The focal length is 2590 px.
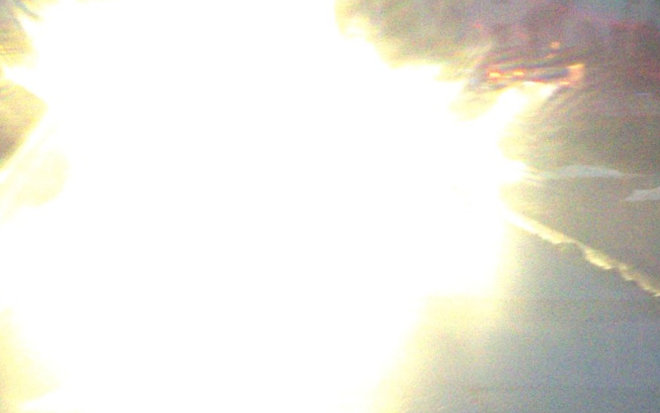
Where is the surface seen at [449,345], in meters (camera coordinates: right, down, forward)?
(0.68, 0.79, 14.92)

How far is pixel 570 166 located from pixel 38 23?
93.6 ft

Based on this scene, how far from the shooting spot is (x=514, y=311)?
16964mm

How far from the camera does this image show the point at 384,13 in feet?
255

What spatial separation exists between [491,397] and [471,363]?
43.4 inches

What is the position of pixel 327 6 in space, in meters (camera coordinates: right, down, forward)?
(-0.07, -5.77, 75.43)

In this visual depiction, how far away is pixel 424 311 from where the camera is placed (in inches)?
666

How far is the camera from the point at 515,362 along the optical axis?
540 inches

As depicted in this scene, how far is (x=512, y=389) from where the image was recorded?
1271cm

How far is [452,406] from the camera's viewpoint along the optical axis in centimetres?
1211

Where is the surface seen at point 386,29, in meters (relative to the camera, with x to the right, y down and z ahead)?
(1.68, -5.27, 77.60)

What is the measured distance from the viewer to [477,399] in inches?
497

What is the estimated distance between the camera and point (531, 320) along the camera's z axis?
1652 centimetres

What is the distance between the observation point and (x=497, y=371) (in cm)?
1369
